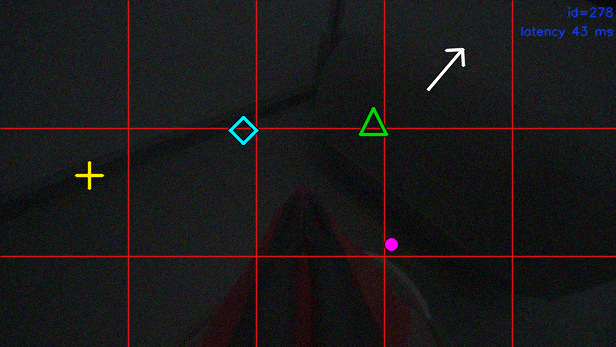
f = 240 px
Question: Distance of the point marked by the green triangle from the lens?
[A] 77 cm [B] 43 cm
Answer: B

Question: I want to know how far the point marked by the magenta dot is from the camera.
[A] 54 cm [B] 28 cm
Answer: A

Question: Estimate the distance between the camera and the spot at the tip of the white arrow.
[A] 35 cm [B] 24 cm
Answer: A

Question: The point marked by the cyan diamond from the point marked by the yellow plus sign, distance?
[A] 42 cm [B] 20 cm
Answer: A

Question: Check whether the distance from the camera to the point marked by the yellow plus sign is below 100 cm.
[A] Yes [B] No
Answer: A

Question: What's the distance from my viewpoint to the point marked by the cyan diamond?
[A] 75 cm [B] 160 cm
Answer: A

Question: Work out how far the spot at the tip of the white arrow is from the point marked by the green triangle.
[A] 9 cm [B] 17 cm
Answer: B

